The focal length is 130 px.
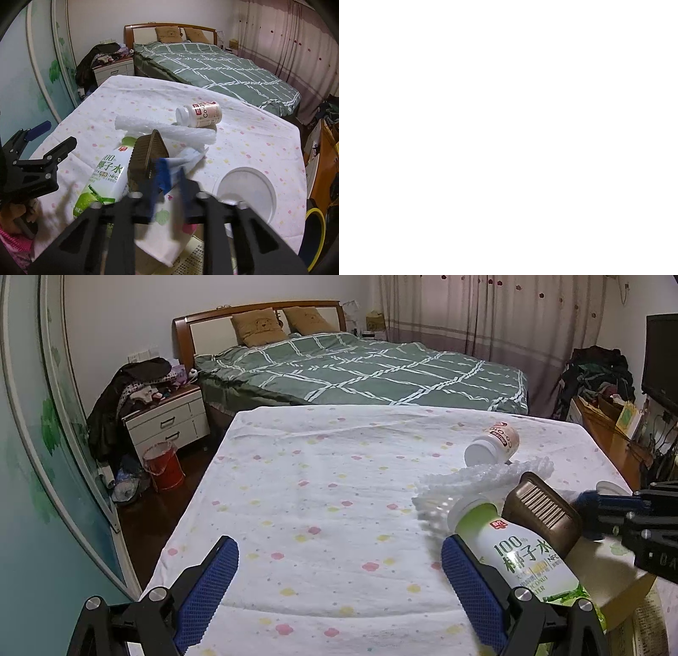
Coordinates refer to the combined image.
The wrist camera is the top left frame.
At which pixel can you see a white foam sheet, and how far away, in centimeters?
(169, 129), 17.1 centimeters

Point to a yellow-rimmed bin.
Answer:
[315,232]

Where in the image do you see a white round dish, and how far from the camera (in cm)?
(245, 190), 14.2 cm

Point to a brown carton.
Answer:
(148,152)

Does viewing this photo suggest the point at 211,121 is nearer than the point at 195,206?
No

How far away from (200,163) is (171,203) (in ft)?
0.36

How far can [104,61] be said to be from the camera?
1.35 metres

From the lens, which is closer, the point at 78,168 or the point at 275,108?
the point at 78,168

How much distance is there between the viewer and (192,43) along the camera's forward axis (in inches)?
67.15

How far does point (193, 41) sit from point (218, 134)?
7.807ft

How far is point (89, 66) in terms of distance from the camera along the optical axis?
1.37 meters

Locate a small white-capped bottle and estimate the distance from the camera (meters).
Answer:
[199, 115], 0.227 meters

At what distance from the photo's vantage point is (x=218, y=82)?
826 mm

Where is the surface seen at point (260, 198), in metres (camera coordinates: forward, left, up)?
(0.125, -0.121, -0.078)

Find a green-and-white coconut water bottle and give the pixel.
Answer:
(106,175)

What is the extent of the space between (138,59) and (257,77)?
147.7 cm

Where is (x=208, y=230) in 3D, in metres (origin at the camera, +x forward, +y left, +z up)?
(0.048, -0.019, -0.044)

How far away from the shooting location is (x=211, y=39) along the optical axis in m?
2.07

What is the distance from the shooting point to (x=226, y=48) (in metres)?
2.40

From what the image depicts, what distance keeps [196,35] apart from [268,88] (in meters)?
1.75

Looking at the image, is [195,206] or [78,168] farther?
[78,168]

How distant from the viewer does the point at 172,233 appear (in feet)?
0.27

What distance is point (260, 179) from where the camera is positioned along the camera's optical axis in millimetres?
132
